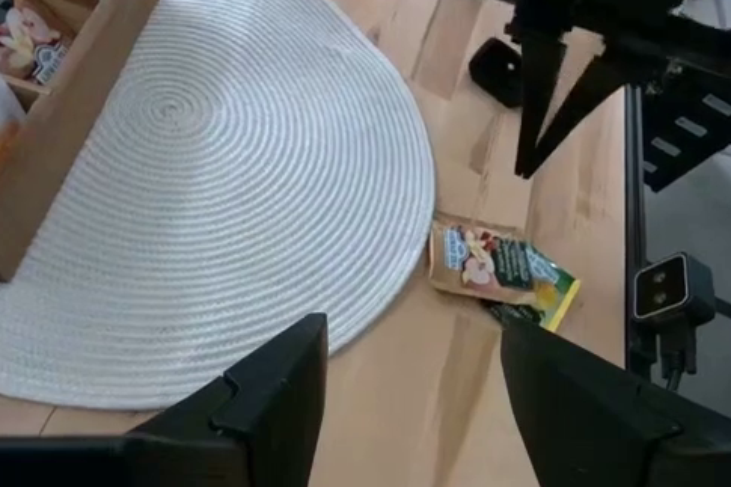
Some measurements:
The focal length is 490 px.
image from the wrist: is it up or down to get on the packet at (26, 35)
up
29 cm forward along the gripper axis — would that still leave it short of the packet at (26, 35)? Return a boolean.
false
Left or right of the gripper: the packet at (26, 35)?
left
